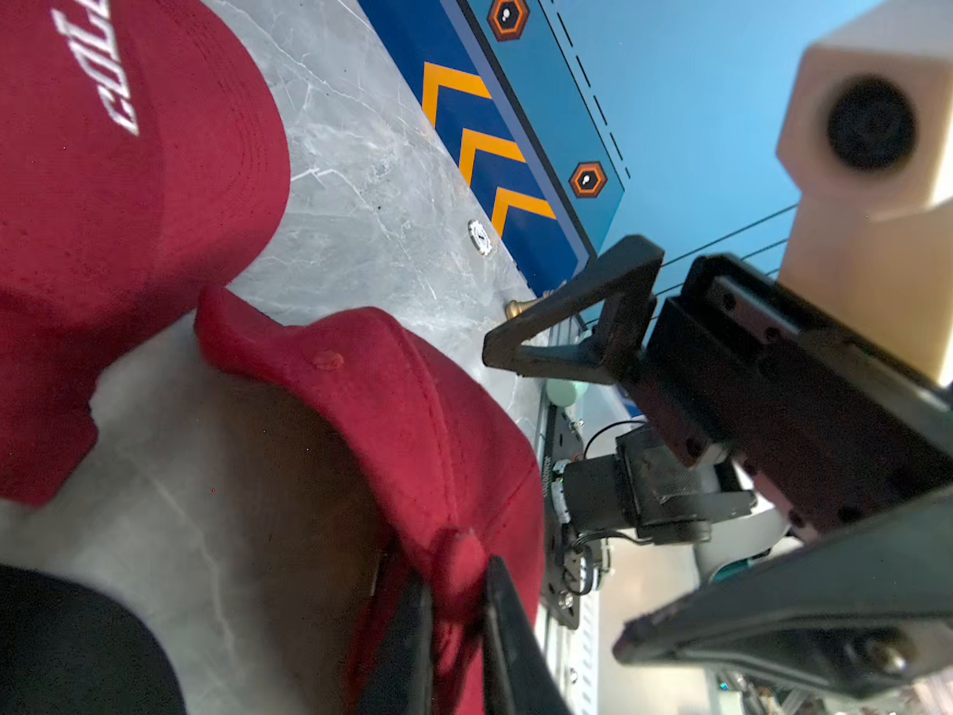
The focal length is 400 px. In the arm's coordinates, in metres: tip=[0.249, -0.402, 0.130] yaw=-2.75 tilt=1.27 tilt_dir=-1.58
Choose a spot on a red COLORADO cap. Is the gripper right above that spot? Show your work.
Red COLORADO cap: pixel (98, 170)
Spot straight below the gripper: (229, 604)
Error right in the image ~ -0.096 m
Error up in the image ~ 0.092 m
Image right, in the arm's axes = (cos(yaw), sin(yaw)) = (cos(-2.75), sin(-2.75)) = (-0.924, -0.382)
Image up, in the arm's axes = (-sin(yaw), cos(yaw)) = (0.382, -0.924)
Move = error right * image right + error up * image up = -0.096 * (-0.924, -0.382) + 0.092 * (0.382, -0.924) = (0.124, -0.048) m
Goal = tip + move = (0.249, -0.402) + (0.124, -0.048) = (0.373, -0.450) m
Length of the move = sqrt(0.124**2 + (-0.048)**2) = 0.133 m
Lined up (within 0.02 m)? 0.133 >= 0.02, so no
